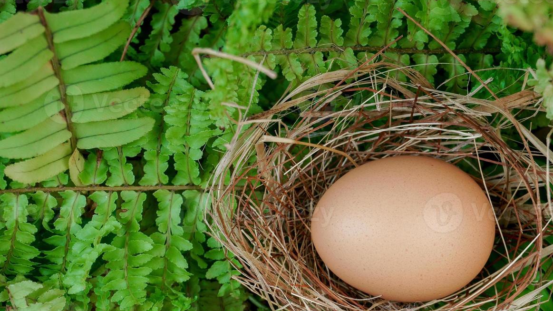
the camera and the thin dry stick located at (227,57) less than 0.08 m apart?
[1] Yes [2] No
[2]
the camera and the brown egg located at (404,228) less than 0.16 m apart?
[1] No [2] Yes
[1]
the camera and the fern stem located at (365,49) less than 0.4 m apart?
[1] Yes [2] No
[1]
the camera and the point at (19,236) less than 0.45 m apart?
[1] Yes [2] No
[1]
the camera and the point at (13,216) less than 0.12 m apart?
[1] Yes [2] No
[2]
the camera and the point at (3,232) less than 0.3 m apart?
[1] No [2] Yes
[2]
